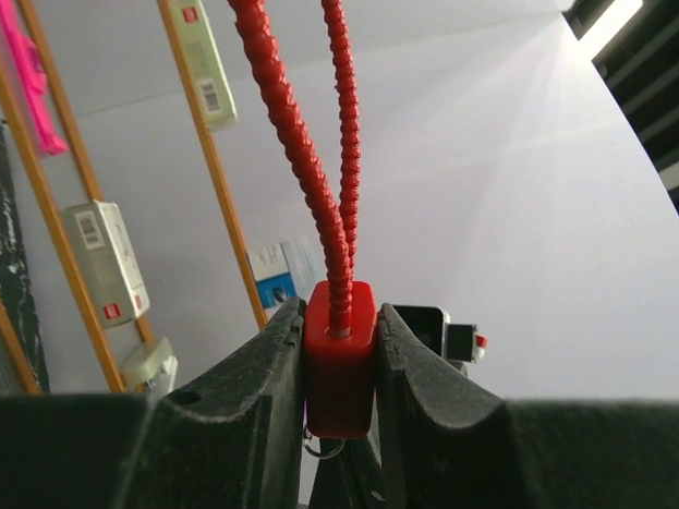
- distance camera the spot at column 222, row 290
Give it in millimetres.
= 709
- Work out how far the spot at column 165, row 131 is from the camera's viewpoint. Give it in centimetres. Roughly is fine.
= 76
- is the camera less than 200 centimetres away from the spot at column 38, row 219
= Yes.
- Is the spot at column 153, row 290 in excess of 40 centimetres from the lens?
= Yes.
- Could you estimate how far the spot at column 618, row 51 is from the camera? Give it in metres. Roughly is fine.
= 2.25
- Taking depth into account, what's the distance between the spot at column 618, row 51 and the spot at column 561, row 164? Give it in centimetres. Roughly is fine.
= 198
